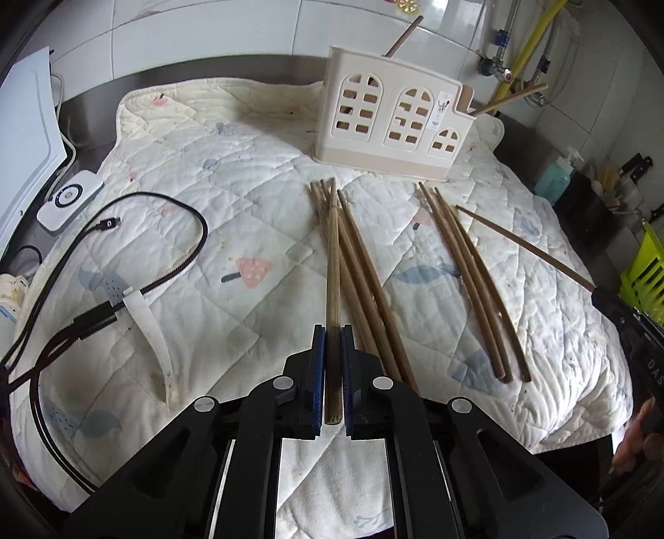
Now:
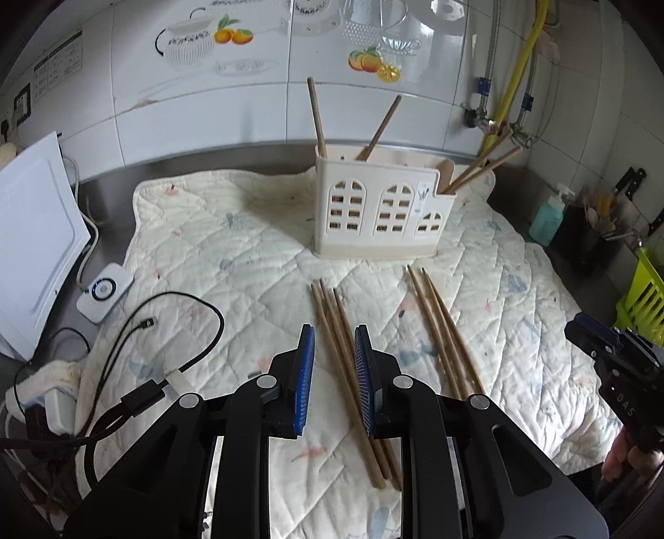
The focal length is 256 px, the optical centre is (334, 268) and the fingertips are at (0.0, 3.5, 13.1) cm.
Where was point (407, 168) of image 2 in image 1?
[430, 73]
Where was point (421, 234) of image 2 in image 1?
[434, 153]
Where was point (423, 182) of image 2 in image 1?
[445, 92]
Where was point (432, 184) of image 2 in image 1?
[453, 97]
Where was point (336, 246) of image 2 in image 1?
[341, 151]
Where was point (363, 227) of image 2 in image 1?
[374, 131]
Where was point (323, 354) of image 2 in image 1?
[323, 256]
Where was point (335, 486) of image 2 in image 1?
[338, 445]
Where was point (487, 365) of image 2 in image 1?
[511, 297]
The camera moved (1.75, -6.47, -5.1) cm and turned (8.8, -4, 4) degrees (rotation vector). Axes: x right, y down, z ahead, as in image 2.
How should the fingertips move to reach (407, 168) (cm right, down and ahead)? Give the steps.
Same point in image 1: (430, 73)
Lens distortion: too large to triangulate
Estimated depth ~ 26.8 cm
Right of the camera ~ 8.3 cm
Down from the camera ~ -11.3 cm
Offset = (right, down, depth) - fingertips = (8.3, -11.3, 26.8) - (0.0, 3.5, 13.1) = (8.3, -14.8, 13.7) cm
Between the fingers? no
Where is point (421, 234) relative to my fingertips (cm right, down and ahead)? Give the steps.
Same point in image 1: (434, 153)
Lens distortion: too large to triangulate
Estimated depth ~ 34.7 cm
Right of the camera ~ 12.2 cm
Down from the camera ~ -4.7 cm
Offset = (right, down, depth) - fingertips = (12.2, -4.7, 34.7) - (0.0, 3.5, 13.1) = (12.2, -8.2, 21.6) cm
Between the fingers? no
